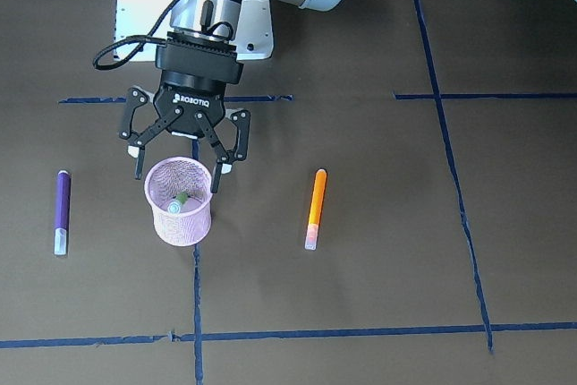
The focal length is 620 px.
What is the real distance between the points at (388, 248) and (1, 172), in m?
0.588
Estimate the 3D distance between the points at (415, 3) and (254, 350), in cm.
71.2
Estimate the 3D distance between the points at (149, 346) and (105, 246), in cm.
16.2
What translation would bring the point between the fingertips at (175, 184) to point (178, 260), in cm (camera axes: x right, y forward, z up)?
-1.1, 13.7, -9.0
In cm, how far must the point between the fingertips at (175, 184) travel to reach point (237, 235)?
17.6
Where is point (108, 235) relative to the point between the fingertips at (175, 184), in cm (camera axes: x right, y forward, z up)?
-11.2, 14.4, -5.5
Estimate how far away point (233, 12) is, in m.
0.667
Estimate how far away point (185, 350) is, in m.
0.825
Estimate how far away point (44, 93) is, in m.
0.992
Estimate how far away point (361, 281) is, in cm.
88.2
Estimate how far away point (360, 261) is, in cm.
89.0
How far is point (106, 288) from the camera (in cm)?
86.0
